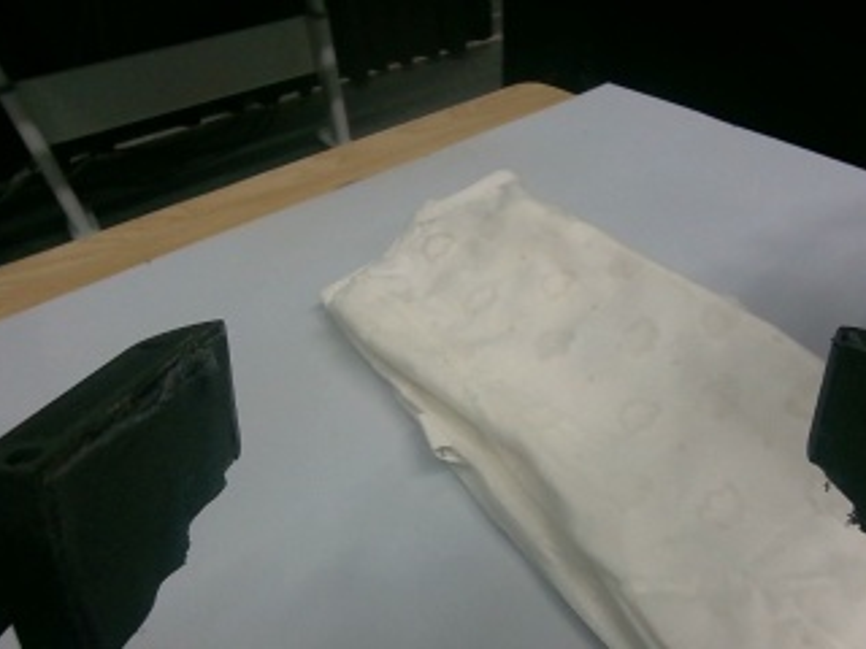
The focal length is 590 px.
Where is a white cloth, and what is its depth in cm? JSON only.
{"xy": [610, 398], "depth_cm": 23.2}
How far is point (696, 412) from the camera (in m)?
0.225
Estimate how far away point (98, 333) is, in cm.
29.9
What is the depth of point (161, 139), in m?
1.932
